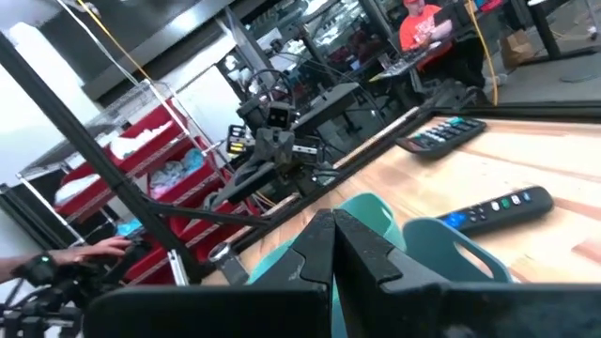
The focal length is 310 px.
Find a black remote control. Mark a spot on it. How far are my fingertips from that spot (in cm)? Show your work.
Where the fingertips would meet: pixel (335, 222), depth ≈ 10.9 cm
Black remote control: pixel (522, 206), depth ≈ 31.6 cm
Forward = object depth − fingertip depth = 31.6 − 10.9 = 20.7 cm
Right of the fingertips ≈ 21.5 cm
Down from the fingertips ≈ 1.9 cm
Straight-line distance = √(forward² + right² + down²) = √(20.7² + 21.5² + 1.9²) = 29.9 cm
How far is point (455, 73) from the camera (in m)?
3.050
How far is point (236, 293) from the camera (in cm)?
3.4
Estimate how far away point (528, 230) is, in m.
0.311
